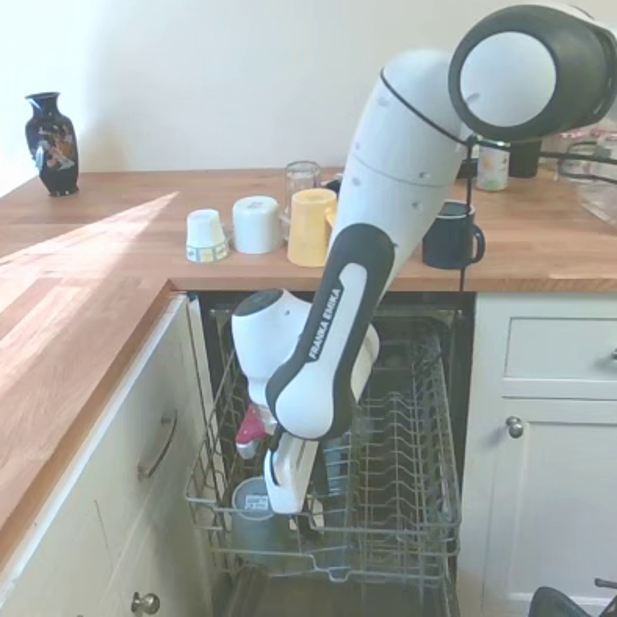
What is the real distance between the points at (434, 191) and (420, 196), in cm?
1.6
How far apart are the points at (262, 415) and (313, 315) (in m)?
0.23
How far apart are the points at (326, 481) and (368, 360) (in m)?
0.29
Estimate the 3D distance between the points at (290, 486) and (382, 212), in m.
0.37
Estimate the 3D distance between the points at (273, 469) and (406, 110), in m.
0.44
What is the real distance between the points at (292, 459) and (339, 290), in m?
0.27
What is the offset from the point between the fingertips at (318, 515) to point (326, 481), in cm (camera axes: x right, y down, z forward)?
1.3, -4.0, 2.5
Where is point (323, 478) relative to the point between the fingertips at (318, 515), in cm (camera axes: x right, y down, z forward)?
0.9, -4.4, 2.4
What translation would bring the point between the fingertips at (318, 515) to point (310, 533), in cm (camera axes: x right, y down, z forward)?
-1.4, 0.0, -5.2
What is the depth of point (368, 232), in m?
0.60
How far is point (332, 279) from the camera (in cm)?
61.3
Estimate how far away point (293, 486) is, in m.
0.75
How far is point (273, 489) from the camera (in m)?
0.76
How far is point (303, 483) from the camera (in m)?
0.79
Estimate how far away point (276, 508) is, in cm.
76.4
